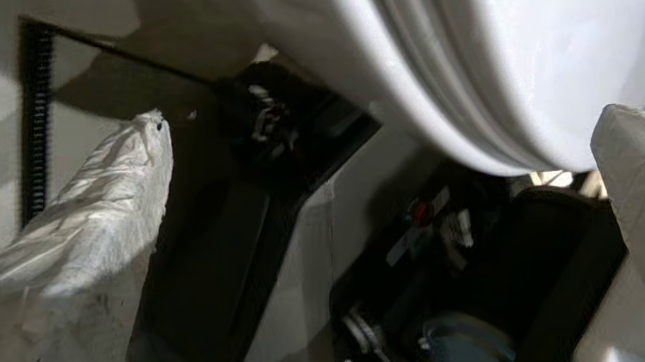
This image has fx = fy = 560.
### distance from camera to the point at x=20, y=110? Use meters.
About 0.504 m.

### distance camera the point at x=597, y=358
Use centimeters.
Maybe 35.4 cm.

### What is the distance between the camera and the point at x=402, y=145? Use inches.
I'd estimate 19.5 in.

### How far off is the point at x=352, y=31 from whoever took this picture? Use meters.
Roughly 0.182 m.

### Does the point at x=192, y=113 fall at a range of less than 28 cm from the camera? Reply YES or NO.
NO.

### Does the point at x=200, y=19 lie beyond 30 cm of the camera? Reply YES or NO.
YES.

